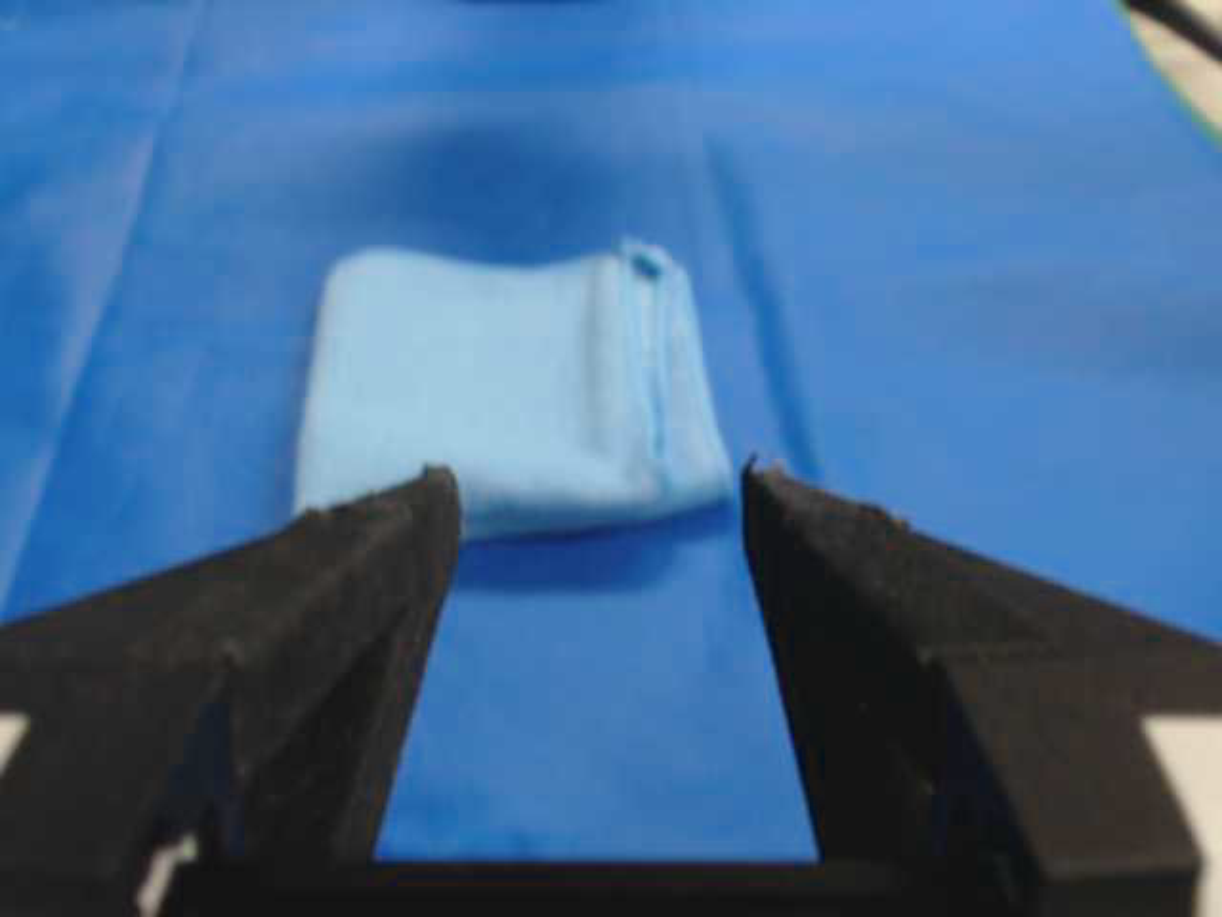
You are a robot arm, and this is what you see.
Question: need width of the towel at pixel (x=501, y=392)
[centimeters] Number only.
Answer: 15.4

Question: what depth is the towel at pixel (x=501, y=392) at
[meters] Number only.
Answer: 0.460

